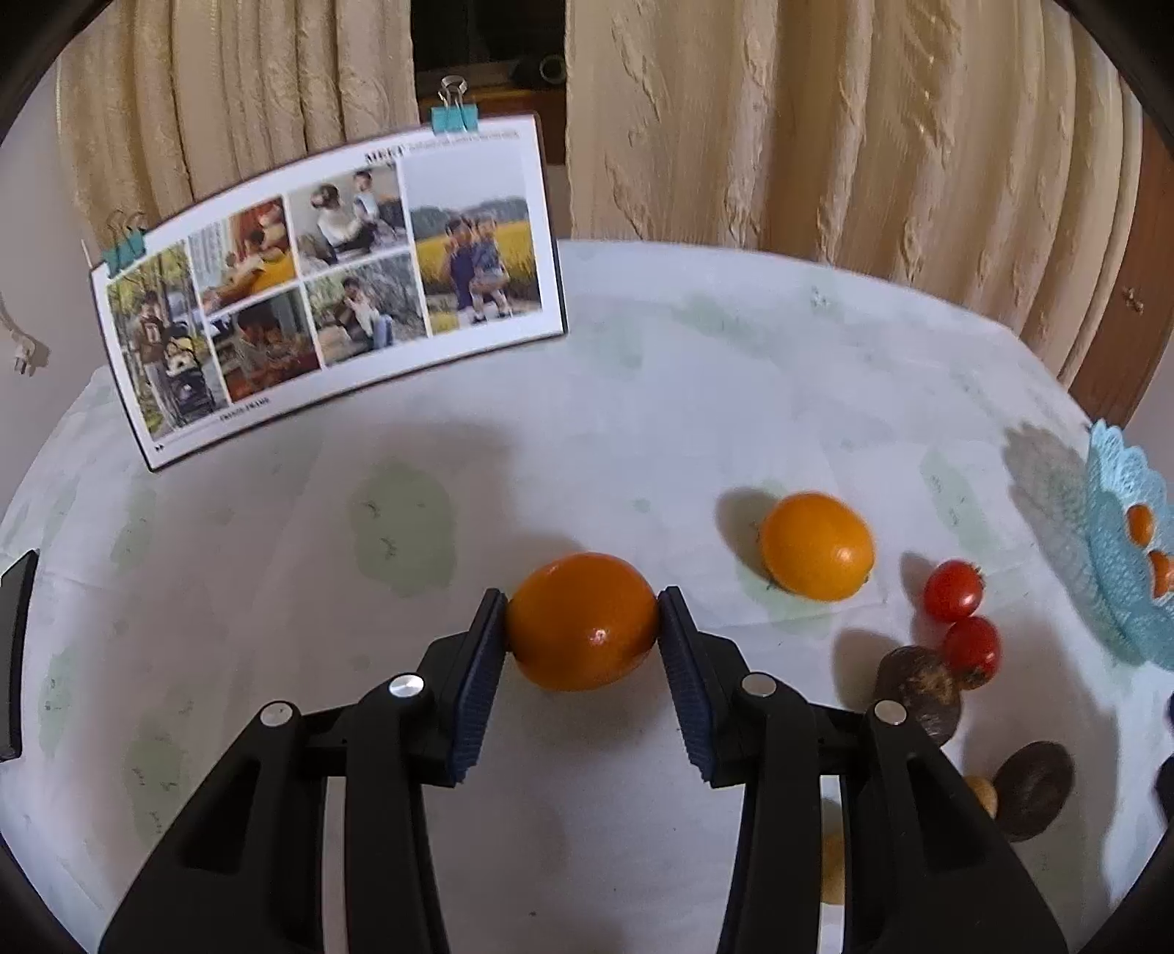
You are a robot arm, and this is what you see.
The orange at (580, 621) is roughly 3.9 centimeters across.
The camera's distance to the orange at (580, 621) comes out to 10.6 centimeters.
